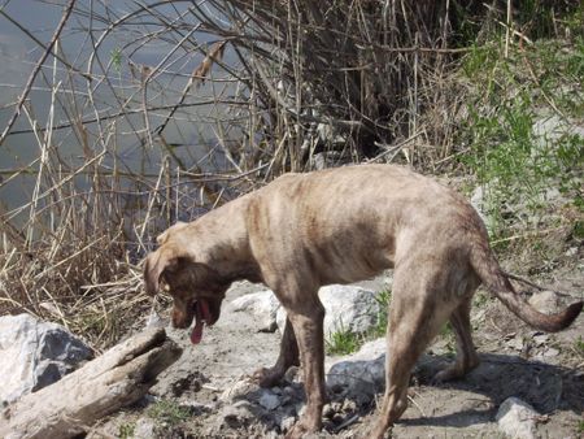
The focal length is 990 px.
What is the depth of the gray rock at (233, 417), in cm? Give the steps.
Opposite edges: (215, 419), (255, 419)
True span ≈ 22.8 cm
Span in pixels = 255 − 215 = 40 px
Distance from the camera = focal length × true span / span in pixels = 990 × 22.8 / 40 = 564.3 cm
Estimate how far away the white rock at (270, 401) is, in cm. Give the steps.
Opposite edges: (260, 395), (278, 406)
True span ≈ 12.5 cm
Span in pixels = √((278 − 260)² + (406 − 395)²) = 21 px
Distance from the camera = focal length × true span / span in pixels = 990 × 12.5 / 21 = 589.3 cm
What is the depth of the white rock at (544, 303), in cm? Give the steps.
Opposite edges: (528, 302), (559, 302)
True span ≈ 18.5 cm
Span in pixels = 559 − 528 = 31 px
Distance from the camera = focal length × true span / span in pixels = 990 × 18.5 / 31 = 590.8 cm
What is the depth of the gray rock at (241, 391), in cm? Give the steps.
Opposite edges: (219, 400), (257, 384)
True span ≈ 24.8 cm
Span in pixels = √((257 − 219)² + (400 − 384)²) = 41 px
Distance from the camera = focal length × true span / span in pixels = 990 × 24.8 / 41 = 598.8 cm
